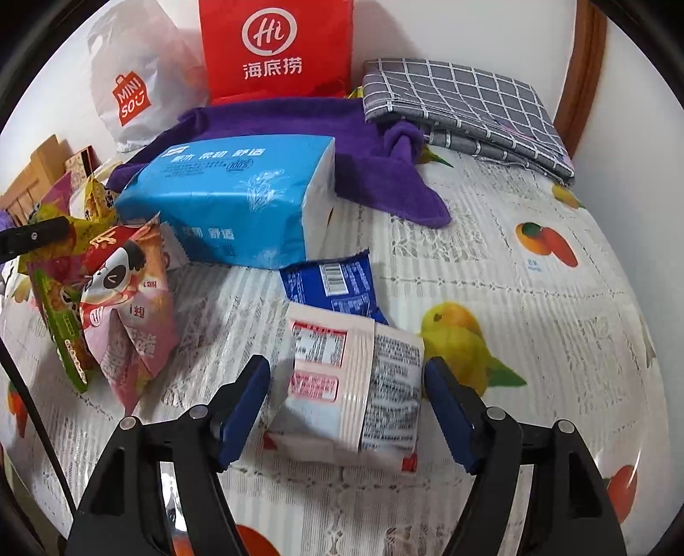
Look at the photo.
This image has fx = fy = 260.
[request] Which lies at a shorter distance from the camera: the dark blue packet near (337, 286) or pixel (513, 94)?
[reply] The dark blue packet near (337, 286)
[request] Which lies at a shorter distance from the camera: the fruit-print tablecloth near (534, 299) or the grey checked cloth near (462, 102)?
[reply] The fruit-print tablecloth
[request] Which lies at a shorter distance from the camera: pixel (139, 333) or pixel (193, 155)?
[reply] Pixel (139, 333)
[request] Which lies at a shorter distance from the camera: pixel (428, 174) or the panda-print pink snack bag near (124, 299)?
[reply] The panda-print pink snack bag near (124, 299)
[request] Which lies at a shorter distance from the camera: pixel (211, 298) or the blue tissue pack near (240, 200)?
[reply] The blue tissue pack near (240, 200)
